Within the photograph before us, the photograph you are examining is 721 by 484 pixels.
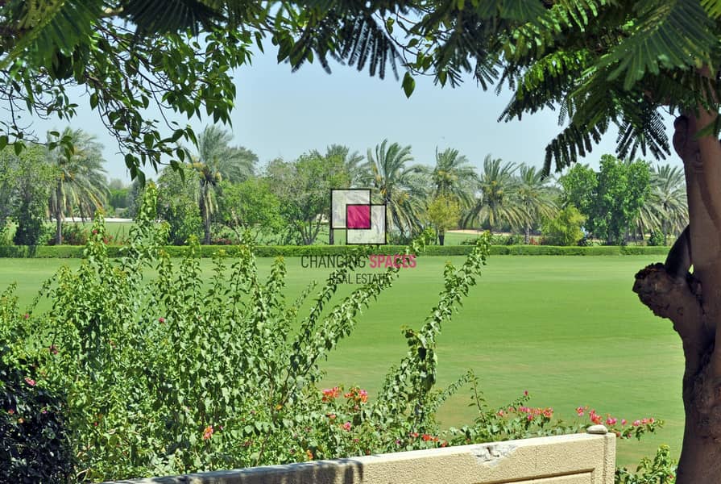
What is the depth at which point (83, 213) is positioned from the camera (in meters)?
60.8

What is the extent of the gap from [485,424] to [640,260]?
2181 inches

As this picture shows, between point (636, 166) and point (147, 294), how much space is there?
72.5m

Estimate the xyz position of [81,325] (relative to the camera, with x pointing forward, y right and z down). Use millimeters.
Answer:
(5590, -1755, 525)

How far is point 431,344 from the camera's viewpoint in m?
5.52

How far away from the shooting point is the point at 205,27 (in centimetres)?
211

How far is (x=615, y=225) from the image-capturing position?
7494 centimetres

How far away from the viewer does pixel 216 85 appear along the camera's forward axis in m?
6.70

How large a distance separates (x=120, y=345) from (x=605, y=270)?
41054mm

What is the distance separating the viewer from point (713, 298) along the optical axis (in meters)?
5.00

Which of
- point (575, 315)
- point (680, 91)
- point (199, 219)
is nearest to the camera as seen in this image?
point (680, 91)

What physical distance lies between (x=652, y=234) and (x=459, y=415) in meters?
74.3

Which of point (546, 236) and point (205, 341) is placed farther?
point (546, 236)

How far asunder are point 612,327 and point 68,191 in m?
49.2

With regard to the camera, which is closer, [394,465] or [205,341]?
[394,465]

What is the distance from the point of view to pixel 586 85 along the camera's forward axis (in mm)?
2297

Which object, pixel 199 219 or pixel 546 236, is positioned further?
pixel 546 236

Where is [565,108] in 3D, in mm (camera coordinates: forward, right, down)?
(3980, 921, -598)

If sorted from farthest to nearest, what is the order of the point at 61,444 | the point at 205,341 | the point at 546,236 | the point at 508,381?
the point at 546,236 → the point at 508,381 → the point at 205,341 → the point at 61,444

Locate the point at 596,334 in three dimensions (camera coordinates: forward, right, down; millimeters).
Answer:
(17250, 4585, 1792)

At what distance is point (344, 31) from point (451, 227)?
2617 inches

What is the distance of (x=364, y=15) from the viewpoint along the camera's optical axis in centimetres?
216

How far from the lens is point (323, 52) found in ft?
7.61
